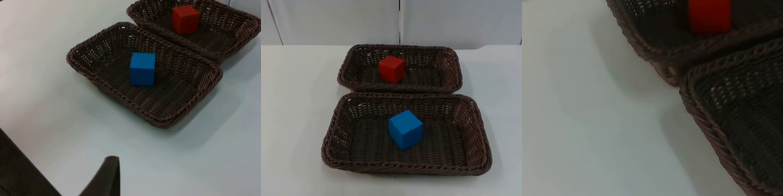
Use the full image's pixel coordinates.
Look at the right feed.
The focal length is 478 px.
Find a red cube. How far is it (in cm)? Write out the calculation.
Pixel: (711, 4)
Opposite edges: (688, 4), (730, 4)
Span in pixels = 730 − 688 = 42 px
Physical span ≈ 5.0 cm
Depth = focal length × physical span / span in pixels = 478 × 5.0 / 42 = 56.9 cm
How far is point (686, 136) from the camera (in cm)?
52.8
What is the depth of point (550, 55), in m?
0.634
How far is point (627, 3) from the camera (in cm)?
62.6
